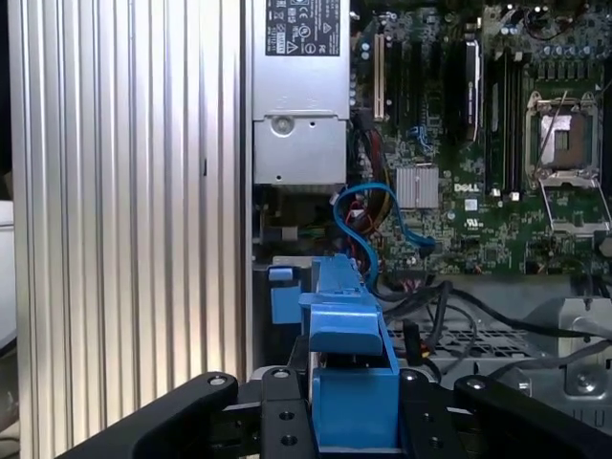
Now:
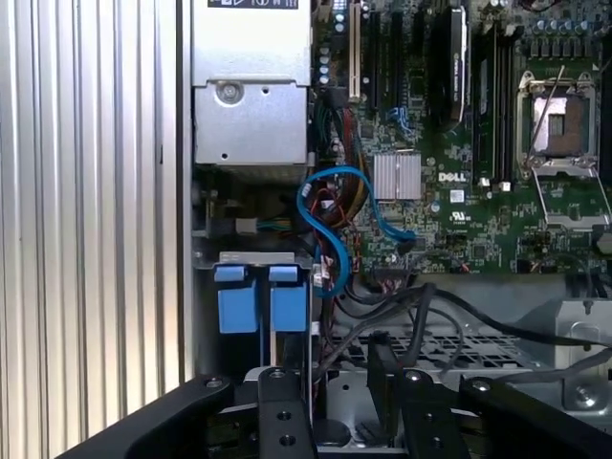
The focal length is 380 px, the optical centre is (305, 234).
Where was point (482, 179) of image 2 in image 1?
[493, 189]
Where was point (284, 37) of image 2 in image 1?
[328, 79]
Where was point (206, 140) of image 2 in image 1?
[263, 164]
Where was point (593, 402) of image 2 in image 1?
[592, 387]
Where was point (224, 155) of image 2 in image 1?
[278, 177]
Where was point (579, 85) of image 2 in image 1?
[582, 104]
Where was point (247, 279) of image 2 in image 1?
[294, 279]
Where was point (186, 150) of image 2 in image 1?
[248, 172]
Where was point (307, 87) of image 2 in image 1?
[346, 120]
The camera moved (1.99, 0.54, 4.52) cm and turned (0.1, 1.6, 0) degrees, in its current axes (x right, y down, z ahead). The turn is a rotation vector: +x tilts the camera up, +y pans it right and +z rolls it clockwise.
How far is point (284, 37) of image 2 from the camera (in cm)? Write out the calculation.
In image 1: (328, 79)
Lens distortion: small
Corrected for the turn = (328, 79) rotated by (-0.1, -1.6, 0) degrees = (317, 80)
Shift in y = 80 - 37 = 43 px
Pixels from centre = 80 - 234 = -154 px
Depth = (focal length * move down - pixels from centre * move ahead) / shift = (380 * 0.54 - (-154) * 4.52) / 43 = (205.2 - (-696.08)) / 43 = 901.28 / 43 = 21.0 cm
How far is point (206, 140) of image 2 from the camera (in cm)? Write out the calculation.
In image 1: (263, 164)
Lens distortion: small
Corrected for the turn = (263, 164) rotated by (-0.1, -1.6, 0) degrees = (252, 164)
Shift in x = 252 - 206 = 46 px
Pixels from centre = 252 - 305 = -53 px
Depth = (focal length * move right - pixels from centre * move ahead) / shift = (380 * 1.99 - (-53) * 4.52) / 46 = (756.2 - (-239.56)) / 46 = 995.76 / 46 = 21.6 cm
